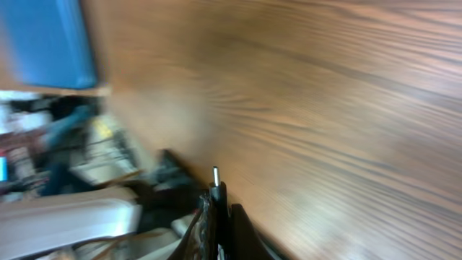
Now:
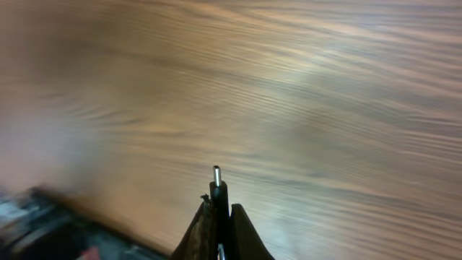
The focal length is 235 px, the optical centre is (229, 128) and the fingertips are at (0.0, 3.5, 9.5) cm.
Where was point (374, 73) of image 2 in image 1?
out of view
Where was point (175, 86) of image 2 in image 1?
[312, 82]
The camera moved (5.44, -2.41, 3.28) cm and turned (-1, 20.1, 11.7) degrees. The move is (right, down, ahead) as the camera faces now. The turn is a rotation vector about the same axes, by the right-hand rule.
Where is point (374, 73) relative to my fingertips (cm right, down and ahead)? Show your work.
Match in image 1: out of view, so can't triangulate
Depth by eye ≈ 23.3 cm
Right of the camera ≈ 14.6 cm
Down from the camera ≈ -5.6 cm
Offset = (right, down, depth) - fingertips = (14.6, -5.6, 23.3) - (0.0, 3.5, 9.5) = (14.6, -9.1, 13.8) cm
Is that point where the fingertips would close? no
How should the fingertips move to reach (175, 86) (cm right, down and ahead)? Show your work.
Match in image 1: (312, 82)
Lens distortion: small
With the camera's turn undone = (312, 82) rotated by (1, -20.1, -11.7) degrees = (216, 73)
Shift in x = 216 - 175 = 41 px
Pixels from centre = 216 - 229 = -13 px
Depth = (focal length · move right - pixels from centre · move ahead) / shift = (235 · 5.44 - (-13) · 3.28) / 41 = (1278.4 - (-42.64)) / 41 = 1321.04 / 41 = 32.2 cm
Right of the camera = (x - centre x) · depth / focal length = (175 - 229) · 32.2 / 235 = -7.4 cm
Down from the camera = (y - centre y) · depth / focal length = (86 - 128) · 32.2 / 235 = -5.8 cm
Offset = (right, down, depth) - fingertips = (-7.4, -5.8, 32.2) - (0.0, 3.5, 9.5) = (-7.4, -9.3, 22.7) cm
Is that point where the fingertips would close? no
